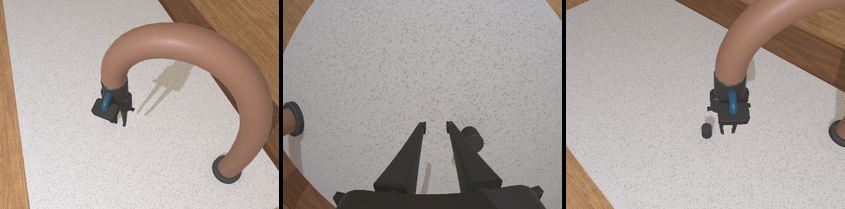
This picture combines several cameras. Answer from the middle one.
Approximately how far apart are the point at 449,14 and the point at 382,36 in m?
0.122

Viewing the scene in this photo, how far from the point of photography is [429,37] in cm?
23.5

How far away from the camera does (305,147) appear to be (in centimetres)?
31.3

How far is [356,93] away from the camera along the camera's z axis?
266 mm

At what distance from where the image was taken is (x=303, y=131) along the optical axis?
30.4 cm

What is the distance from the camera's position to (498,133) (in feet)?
0.816

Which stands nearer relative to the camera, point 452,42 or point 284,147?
point 452,42

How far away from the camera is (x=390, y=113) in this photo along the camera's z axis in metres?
0.265

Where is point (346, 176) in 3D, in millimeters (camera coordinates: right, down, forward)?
(-190, 171, 308)

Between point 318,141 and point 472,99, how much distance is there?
14.00 inches

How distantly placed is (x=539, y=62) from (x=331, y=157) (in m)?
0.490

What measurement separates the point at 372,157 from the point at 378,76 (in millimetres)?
162

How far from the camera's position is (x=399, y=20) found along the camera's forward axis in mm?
234

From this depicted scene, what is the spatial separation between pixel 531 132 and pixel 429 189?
0.244 m

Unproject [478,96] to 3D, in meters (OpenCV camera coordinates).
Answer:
(0.095, -0.014, 0.242)

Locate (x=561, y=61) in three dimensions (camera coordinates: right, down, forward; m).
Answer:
(0.281, -0.093, 0.206)

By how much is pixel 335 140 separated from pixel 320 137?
0.049 m

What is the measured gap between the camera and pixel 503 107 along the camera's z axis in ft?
0.785

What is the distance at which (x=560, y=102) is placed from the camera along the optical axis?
0.723ft
